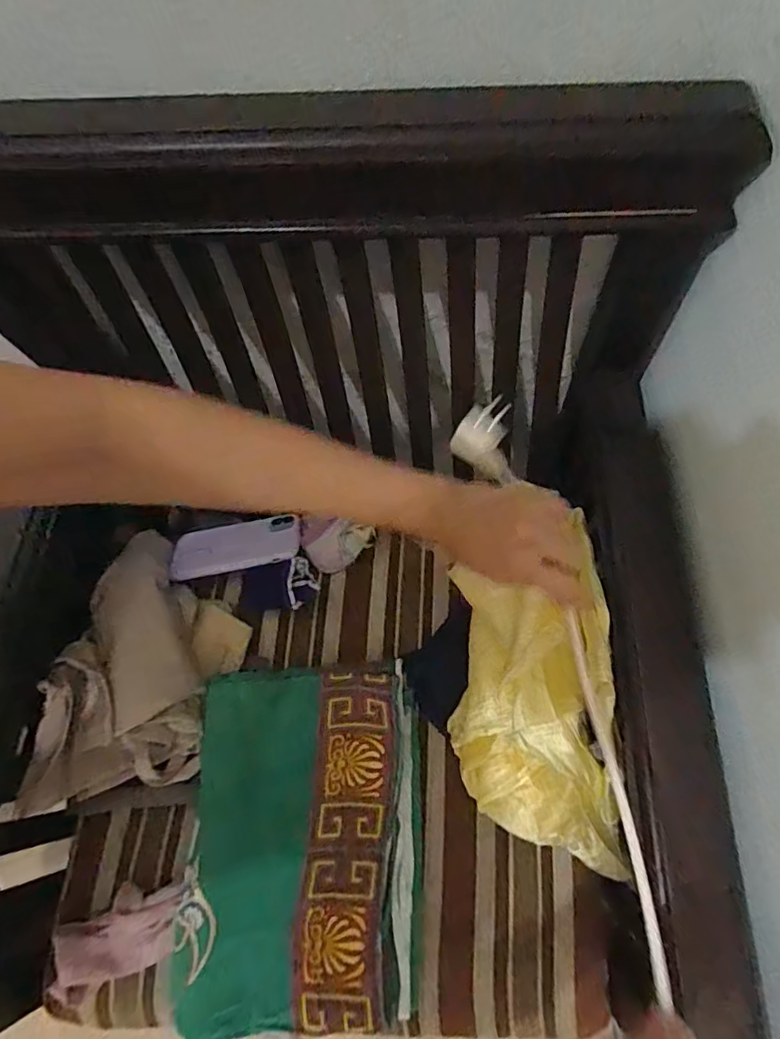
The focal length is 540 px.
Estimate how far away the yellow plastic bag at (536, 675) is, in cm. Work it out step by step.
Opposite edges: (575, 512), (606, 878)
Real size ~ 33.0 cm
Size in the image = sqrt((606 - 575)**2 + (878 - 512)**2) = 367 px
Distance = focal length * real size / size in the image = 540 * 33.0 / 367 = 48.6 cm
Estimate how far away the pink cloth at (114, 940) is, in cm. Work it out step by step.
Opposite edges: (52, 976), (181, 904)
Real size ~ 13.8 cm
Size in the image = sqrt((181 - 52)**2 + (976 - 904)**2) = 148 px
Distance = focal length * real size / size in the image = 540 * 13.8 / 148 = 50.4 cm
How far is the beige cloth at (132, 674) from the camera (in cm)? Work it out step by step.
Opposite edges: (150, 530), (28, 817)
Real size ~ 32.5 cm
Size in the image = sqrt((150 - 28)**2 + (817 - 530)**2) = 312 px
Distance = focal length * real size / size in the image = 540 * 32.5 / 312 = 56.2 cm
